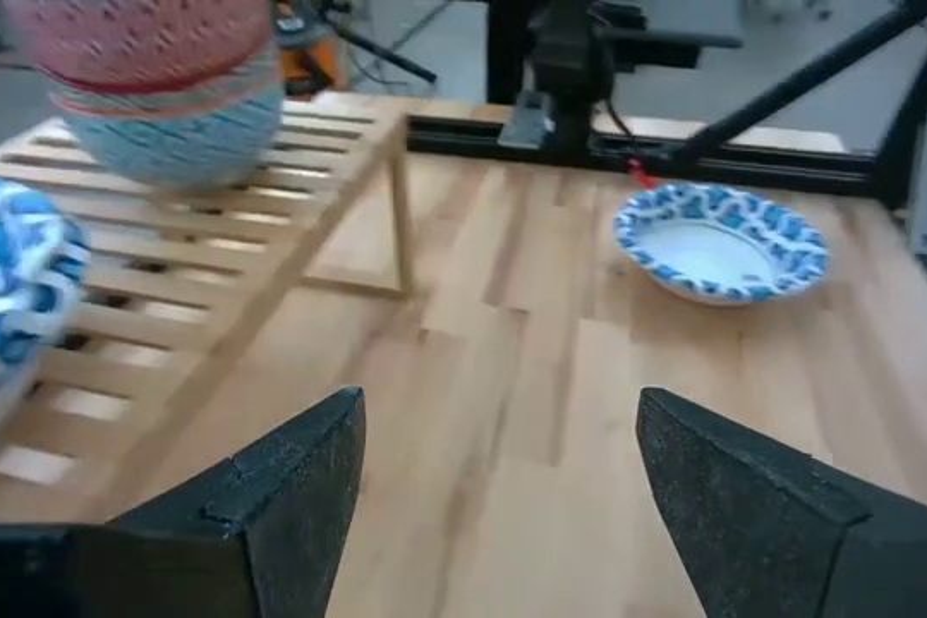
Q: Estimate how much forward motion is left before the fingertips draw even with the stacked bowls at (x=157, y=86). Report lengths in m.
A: 0.18 meters.
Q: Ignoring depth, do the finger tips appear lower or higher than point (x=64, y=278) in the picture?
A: Lower.
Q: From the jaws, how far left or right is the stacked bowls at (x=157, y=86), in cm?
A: Left 15 centimeters.
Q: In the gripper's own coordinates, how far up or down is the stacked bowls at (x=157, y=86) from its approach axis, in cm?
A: Up 7 centimeters.
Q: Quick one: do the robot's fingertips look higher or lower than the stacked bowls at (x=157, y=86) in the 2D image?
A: Lower.
